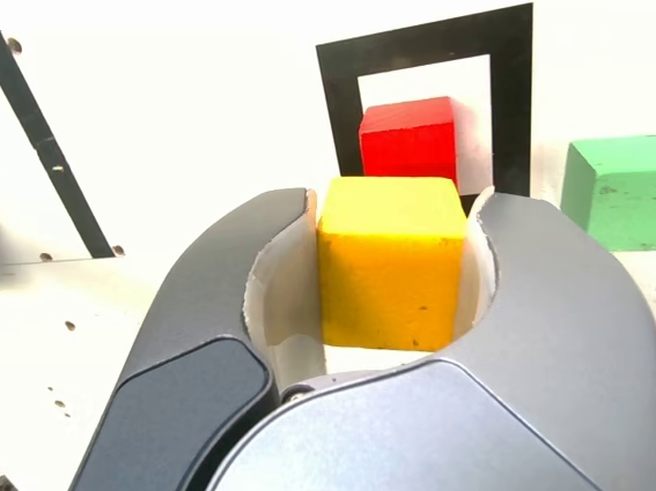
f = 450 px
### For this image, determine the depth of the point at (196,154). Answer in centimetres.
25.8 cm

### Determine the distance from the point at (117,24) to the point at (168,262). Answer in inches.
5.9 in

